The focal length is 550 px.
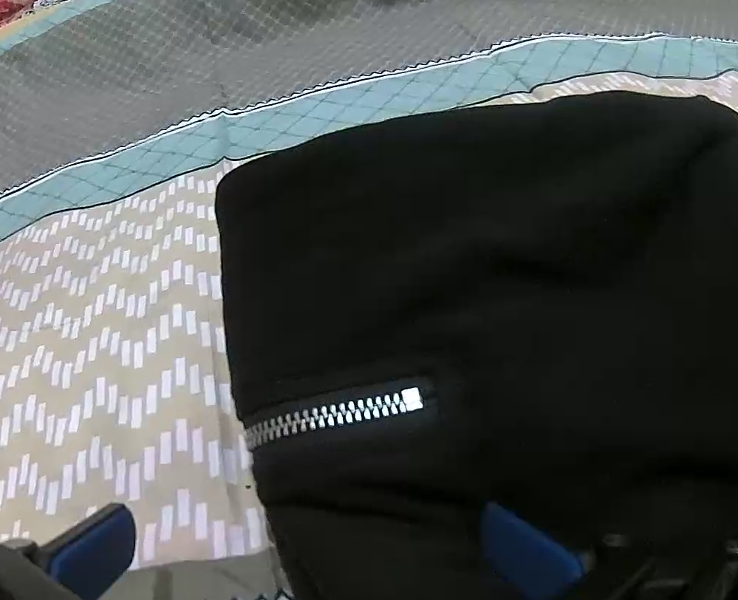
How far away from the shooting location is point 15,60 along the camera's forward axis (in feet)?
1.607

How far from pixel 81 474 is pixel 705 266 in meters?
0.246

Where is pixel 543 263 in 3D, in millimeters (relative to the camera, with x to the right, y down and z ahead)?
(51, -12, 156)

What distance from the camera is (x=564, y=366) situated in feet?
0.467

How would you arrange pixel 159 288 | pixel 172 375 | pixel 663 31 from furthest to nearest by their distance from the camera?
pixel 663 31 → pixel 159 288 → pixel 172 375

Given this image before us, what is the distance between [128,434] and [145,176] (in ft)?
0.750

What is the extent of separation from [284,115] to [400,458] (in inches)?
12.94

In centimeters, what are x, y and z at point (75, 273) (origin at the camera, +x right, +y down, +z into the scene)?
(-17.6, -2.1, 30.0)

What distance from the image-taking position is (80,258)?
12.22 inches

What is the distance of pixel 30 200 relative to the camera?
0.385 m

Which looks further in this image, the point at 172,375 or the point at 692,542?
the point at 172,375

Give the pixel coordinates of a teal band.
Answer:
(376, 103)

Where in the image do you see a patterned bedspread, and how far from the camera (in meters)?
[21, 346], 0.257 meters

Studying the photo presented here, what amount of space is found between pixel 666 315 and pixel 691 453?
0.040m

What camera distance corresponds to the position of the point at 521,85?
38.3 centimetres

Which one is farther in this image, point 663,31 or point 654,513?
point 663,31

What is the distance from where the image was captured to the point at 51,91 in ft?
1.586

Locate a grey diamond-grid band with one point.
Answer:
[228, 14]

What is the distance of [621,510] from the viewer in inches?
5.15

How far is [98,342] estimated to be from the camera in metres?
0.253
